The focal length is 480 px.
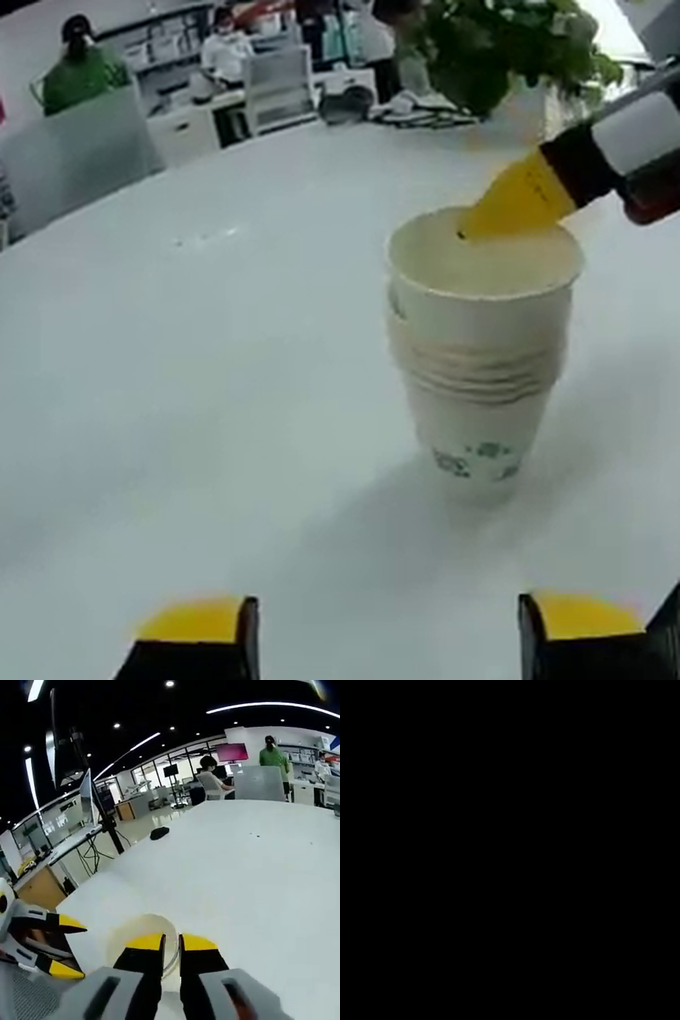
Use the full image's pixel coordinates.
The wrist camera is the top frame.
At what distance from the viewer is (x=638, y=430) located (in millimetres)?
237

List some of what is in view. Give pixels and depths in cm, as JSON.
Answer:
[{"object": "white table", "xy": [128, 426], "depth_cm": 32.2}]

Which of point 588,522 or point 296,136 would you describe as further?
point 296,136

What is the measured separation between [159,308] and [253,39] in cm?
475.5

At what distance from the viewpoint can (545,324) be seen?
16.0 centimetres

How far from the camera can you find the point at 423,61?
74.3cm

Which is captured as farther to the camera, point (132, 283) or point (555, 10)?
point (555, 10)

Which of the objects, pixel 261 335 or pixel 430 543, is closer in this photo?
pixel 430 543

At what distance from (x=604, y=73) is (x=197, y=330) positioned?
73.8 cm

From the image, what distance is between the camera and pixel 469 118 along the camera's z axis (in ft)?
3.068

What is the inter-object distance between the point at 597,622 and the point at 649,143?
133 mm

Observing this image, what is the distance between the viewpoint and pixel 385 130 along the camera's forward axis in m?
0.927

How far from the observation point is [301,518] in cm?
23.8

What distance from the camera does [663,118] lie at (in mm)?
111

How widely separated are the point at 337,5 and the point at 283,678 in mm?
4257

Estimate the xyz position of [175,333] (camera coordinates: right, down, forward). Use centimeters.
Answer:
(-14.8, -0.8, 41.1)

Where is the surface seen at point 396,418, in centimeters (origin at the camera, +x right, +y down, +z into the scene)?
(3.4, 4.7, 28.3)

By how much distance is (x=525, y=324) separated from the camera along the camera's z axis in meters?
0.158
